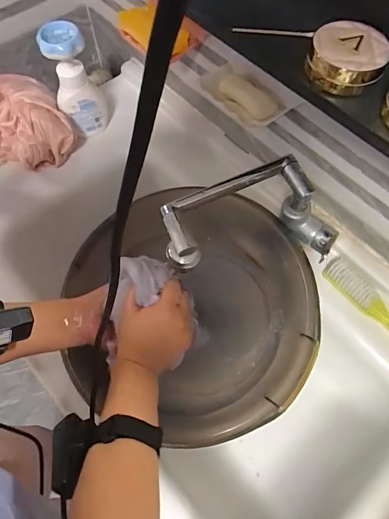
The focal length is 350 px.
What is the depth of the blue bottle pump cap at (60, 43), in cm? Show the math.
Edge pixels: (36, 40), (84, 40)
True size ≈ 7.6 cm
Size in pixels = 84 - 36 = 48 px
Distance = focal length × true size / size in pixels = 350 × 7.6 / 48 = 55.4 cm
